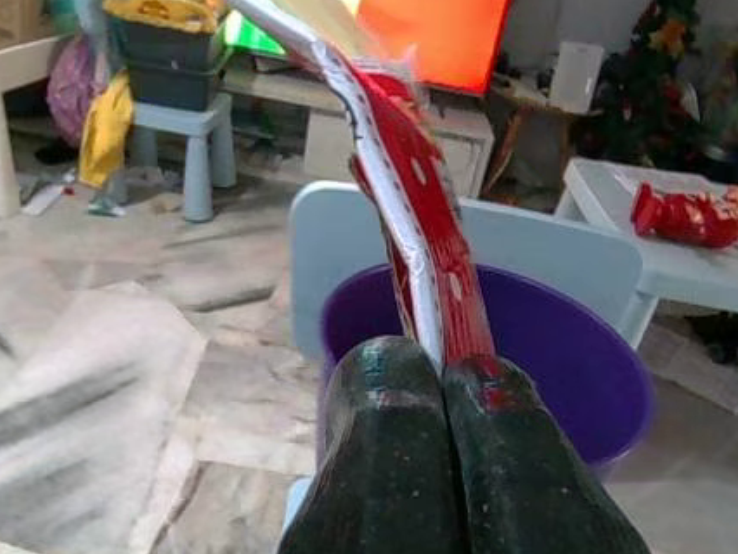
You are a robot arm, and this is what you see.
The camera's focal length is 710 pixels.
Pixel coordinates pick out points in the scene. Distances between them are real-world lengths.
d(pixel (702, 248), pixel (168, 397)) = 98.8 cm
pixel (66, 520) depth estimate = 103.8 cm
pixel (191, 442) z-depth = 121.6 cm
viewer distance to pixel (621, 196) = 133.5 cm
